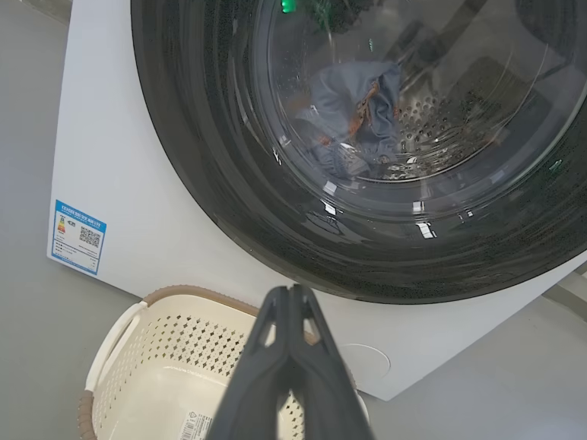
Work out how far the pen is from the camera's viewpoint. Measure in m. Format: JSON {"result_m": null}
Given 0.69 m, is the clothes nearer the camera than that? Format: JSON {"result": true}
